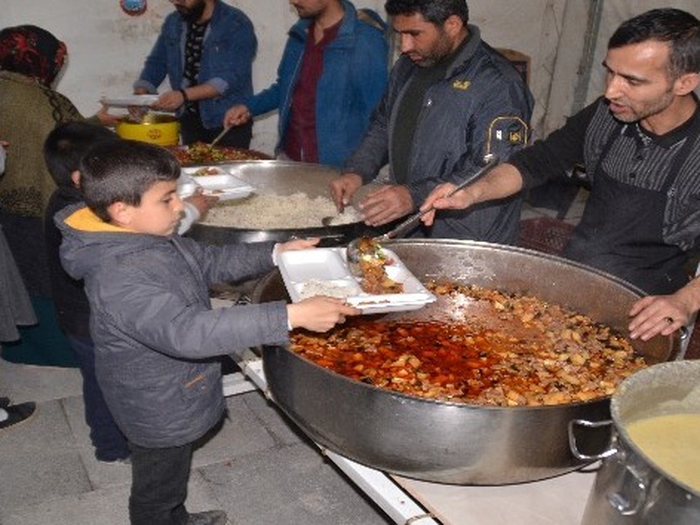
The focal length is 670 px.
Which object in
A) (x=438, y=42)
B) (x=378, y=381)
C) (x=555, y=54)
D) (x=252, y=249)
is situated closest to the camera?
(x=378, y=381)

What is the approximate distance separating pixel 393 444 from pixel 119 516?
2.04 meters

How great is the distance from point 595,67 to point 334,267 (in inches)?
284

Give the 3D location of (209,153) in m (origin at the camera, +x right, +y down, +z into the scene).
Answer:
(-0.85, -0.66, 4.09)

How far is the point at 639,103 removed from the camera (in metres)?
2.27

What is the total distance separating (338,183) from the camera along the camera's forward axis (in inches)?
128

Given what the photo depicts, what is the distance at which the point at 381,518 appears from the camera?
3.12 metres

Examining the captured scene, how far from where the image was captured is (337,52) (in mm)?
4261

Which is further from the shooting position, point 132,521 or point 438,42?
point 438,42

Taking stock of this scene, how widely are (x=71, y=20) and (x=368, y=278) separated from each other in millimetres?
5242

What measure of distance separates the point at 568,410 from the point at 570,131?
1598mm

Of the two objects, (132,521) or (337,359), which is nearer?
(337,359)

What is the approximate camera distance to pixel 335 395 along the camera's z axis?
157 centimetres

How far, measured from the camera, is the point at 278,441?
361 cm

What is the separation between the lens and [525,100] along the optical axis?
304 cm

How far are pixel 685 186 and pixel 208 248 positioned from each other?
1.70 m

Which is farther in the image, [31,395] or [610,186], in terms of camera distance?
[31,395]

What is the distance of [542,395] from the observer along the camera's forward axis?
1.93 m

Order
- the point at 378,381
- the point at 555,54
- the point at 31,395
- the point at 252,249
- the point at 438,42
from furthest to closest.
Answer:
1. the point at 555,54
2. the point at 31,395
3. the point at 438,42
4. the point at 252,249
5. the point at 378,381

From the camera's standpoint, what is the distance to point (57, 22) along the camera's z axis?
6.10m

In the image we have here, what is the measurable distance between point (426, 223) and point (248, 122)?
10.1 ft

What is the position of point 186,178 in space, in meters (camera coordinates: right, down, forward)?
(-0.78, -0.40, 3.20)

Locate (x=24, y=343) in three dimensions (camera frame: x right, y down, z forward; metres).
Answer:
(-1.95, 0.48, 4.06)
